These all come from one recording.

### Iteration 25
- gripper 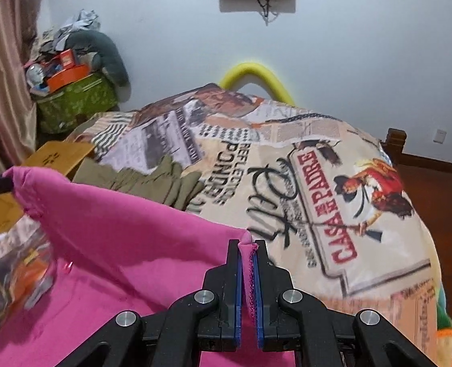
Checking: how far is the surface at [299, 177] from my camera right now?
469 mm.
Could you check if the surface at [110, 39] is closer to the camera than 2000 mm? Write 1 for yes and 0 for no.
1
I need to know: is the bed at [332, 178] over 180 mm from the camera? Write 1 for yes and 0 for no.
1
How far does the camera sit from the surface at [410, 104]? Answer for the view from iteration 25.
1135 mm.

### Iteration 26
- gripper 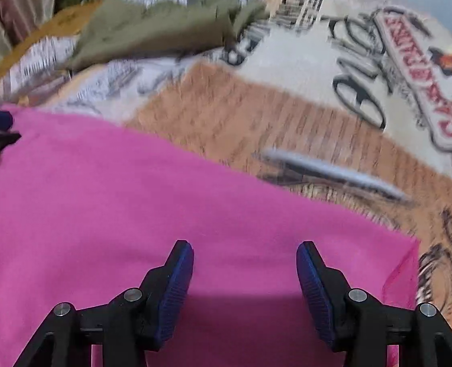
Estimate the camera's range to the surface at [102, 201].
122 mm.
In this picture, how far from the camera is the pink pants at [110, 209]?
120 mm.
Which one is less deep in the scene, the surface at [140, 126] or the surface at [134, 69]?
The surface at [140, 126].

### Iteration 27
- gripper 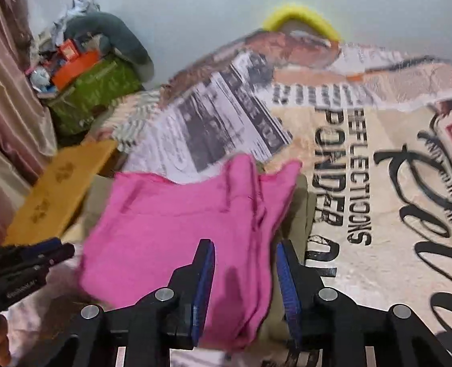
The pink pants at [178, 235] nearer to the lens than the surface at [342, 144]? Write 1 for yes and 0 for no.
1
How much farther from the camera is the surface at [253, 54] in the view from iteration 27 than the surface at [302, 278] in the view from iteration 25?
115 mm.
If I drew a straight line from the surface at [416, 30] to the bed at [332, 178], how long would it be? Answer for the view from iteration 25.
1258 mm.
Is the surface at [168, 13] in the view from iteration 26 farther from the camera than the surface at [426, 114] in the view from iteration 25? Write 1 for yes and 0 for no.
0
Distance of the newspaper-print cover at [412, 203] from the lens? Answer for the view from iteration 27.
207 mm.
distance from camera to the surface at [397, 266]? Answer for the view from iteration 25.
274 mm.
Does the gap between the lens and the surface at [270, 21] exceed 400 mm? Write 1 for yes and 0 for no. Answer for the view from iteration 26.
0
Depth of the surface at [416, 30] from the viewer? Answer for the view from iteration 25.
855 mm.
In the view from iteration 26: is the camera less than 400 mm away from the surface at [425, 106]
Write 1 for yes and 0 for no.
1
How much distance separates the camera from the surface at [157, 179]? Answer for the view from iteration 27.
310 mm.
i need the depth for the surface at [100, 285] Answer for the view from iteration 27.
225 mm.
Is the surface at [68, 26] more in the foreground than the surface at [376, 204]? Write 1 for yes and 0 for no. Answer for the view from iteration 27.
0
